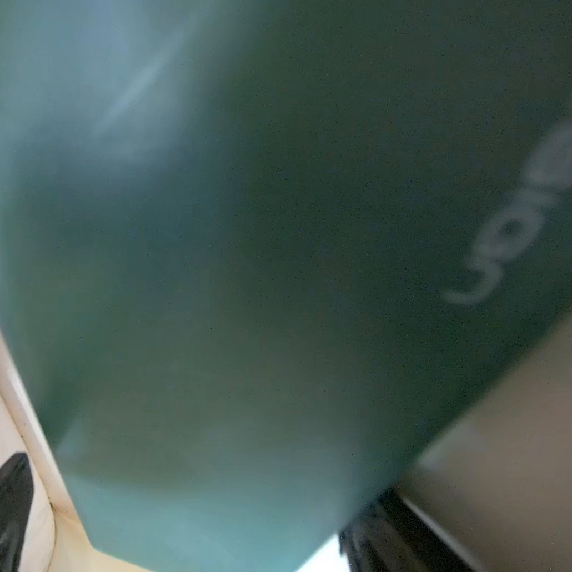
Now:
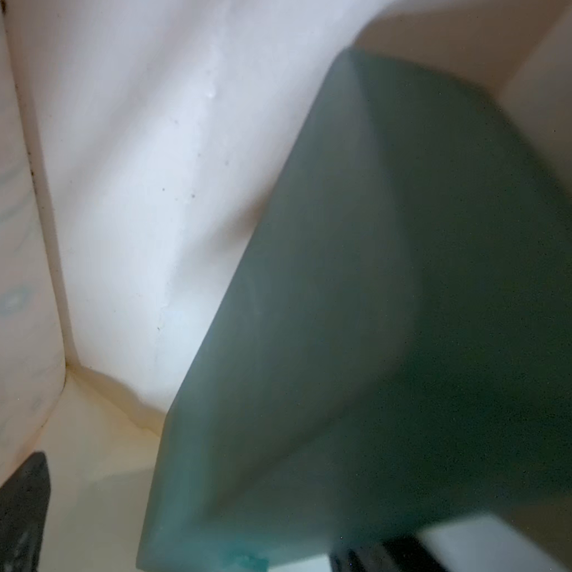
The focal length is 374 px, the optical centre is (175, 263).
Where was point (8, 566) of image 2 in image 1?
on the gripper
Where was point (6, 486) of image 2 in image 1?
on the gripper
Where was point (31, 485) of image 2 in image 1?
on the gripper
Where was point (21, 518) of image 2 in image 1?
on the gripper
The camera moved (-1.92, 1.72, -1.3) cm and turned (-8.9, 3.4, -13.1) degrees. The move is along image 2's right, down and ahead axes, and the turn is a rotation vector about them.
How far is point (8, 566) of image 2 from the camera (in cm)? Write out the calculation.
In image 1: it moves with the camera, so can't triangulate
Estimated depth ≈ 7.7 cm
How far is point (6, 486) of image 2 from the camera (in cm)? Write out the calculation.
In image 1: it moves with the camera, so can't triangulate
Estimated depth ≈ 8.0 cm
